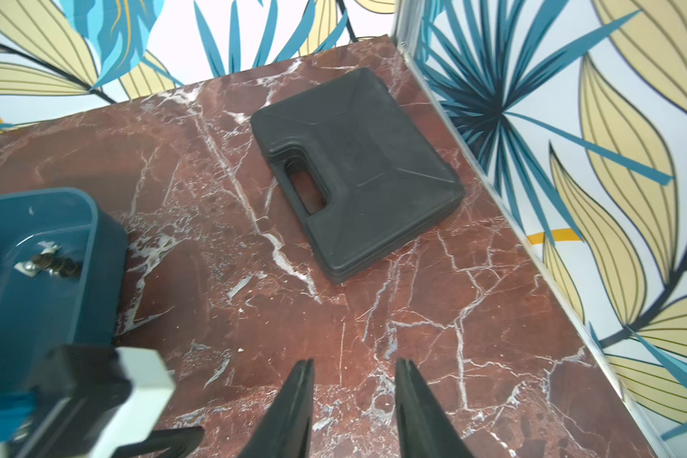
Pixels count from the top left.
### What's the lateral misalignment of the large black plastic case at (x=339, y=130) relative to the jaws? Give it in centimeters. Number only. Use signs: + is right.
-1.9

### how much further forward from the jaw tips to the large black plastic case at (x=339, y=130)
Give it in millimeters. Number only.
285

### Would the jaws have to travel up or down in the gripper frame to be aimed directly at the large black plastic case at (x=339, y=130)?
up

